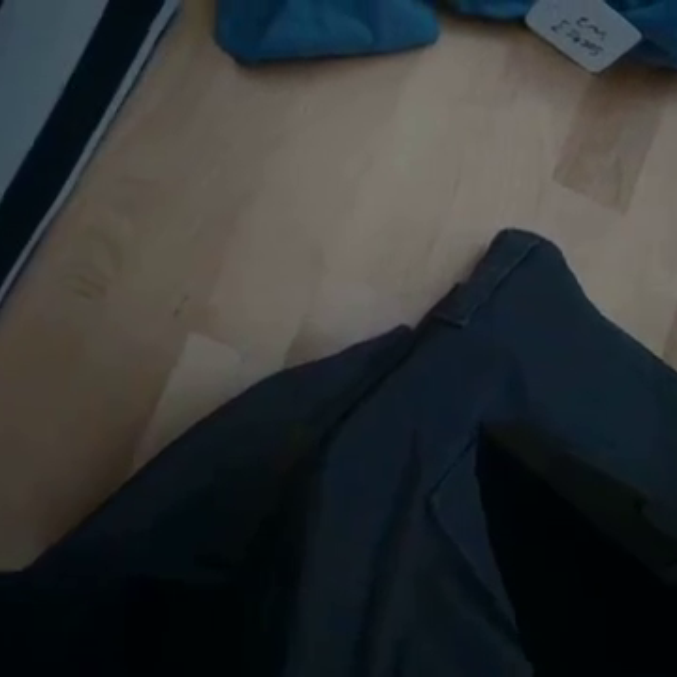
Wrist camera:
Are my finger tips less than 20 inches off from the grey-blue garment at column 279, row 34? Yep
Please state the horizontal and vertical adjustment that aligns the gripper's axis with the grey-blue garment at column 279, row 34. 1.5 inches to the left, then 3.7 inches up
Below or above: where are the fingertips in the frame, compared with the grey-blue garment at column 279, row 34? Below
